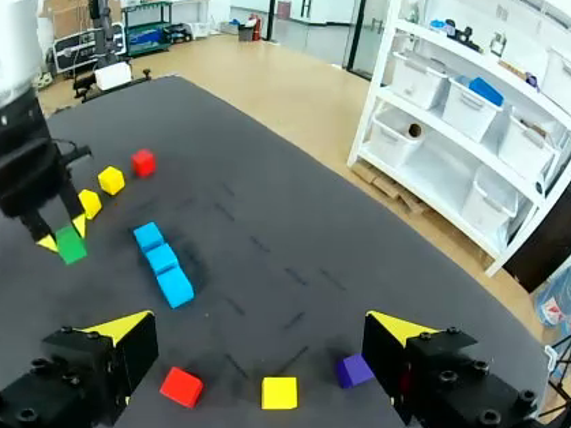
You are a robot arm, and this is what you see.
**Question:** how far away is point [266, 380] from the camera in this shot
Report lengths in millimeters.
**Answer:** 236 millimeters

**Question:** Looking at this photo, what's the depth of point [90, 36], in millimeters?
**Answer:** 2109 millimeters

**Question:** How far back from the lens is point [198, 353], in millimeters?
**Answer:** 271 millimeters

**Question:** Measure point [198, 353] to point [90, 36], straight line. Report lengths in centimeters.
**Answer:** 339.0 centimeters

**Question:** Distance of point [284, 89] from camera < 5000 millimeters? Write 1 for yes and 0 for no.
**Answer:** 1

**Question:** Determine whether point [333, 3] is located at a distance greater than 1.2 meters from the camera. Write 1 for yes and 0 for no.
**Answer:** 1

